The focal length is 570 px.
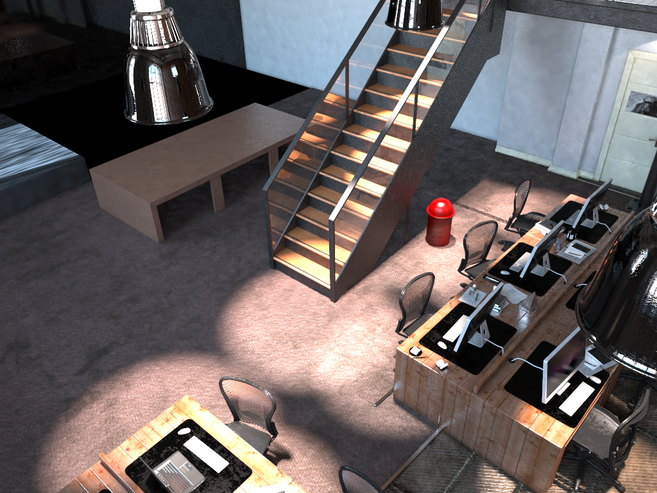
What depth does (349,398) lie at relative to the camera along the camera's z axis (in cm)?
617

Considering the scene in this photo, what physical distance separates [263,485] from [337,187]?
445 centimetres

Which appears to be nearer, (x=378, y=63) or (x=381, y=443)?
(x=381, y=443)

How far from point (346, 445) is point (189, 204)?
5352 millimetres

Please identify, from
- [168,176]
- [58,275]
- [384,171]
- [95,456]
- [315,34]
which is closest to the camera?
[95,456]

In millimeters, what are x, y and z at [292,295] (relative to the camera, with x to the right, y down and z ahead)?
(-475, 655, 7590)

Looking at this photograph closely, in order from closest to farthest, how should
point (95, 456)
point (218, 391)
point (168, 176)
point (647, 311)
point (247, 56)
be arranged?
point (647, 311) < point (95, 456) < point (218, 391) < point (168, 176) < point (247, 56)

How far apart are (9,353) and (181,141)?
4.54 m

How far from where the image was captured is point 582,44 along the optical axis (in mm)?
8987

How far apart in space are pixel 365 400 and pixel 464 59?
4741mm

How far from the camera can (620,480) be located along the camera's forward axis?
210 inches

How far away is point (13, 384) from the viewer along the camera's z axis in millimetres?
6413

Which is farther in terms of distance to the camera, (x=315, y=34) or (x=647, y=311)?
(x=315, y=34)

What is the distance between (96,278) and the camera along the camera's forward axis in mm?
7961

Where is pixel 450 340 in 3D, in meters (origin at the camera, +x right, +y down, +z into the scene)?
(1.24, 0.96, 5.80)

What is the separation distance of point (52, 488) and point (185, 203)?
518cm

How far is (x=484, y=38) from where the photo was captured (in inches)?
313

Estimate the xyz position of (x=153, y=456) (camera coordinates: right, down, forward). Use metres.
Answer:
(-1.48, 1.77, 4.78)

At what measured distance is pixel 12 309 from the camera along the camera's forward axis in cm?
746

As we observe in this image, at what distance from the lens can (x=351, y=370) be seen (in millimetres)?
6490

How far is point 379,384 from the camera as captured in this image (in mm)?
6296

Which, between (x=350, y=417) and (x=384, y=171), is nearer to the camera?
(x=350, y=417)

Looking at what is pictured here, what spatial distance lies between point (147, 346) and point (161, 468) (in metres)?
2.43
